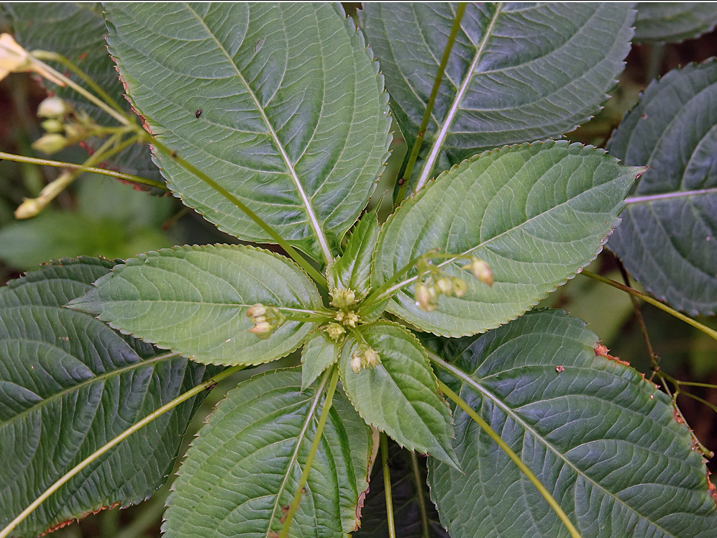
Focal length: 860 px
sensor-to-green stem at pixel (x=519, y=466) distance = 14.2 cm
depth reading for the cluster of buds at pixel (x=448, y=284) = 13.0 cm
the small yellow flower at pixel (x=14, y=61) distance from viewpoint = 12.3 cm
